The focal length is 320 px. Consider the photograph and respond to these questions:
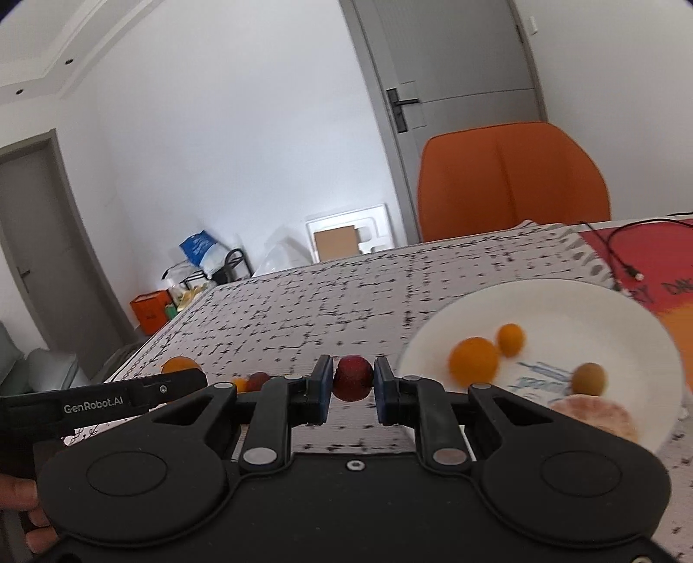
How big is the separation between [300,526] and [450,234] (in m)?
0.656

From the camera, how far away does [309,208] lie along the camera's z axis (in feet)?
5.756

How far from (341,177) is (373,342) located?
1474 millimetres

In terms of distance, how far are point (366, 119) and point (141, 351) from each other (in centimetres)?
145.1

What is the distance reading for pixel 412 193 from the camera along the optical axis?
160.1cm

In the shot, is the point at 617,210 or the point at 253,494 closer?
the point at 253,494

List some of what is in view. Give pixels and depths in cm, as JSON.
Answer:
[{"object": "white plate", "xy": [607, 303], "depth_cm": 20.3}]

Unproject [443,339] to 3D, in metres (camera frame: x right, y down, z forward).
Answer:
(0.068, 0.041, 0.244)

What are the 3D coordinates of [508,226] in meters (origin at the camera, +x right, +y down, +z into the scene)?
(0.349, -0.138, 0.675)

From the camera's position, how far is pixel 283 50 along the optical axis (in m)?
1.338

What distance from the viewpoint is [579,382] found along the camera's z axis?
0.167 meters

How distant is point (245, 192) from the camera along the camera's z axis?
1.768 meters

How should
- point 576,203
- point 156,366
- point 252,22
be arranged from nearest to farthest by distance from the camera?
point 156,366 < point 576,203 < point 252,22

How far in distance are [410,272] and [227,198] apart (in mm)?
1712

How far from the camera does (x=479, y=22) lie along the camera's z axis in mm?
1104

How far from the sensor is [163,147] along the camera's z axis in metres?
1.687

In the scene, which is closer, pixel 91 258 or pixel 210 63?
pixel 210 63

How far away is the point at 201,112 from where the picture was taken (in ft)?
5.107
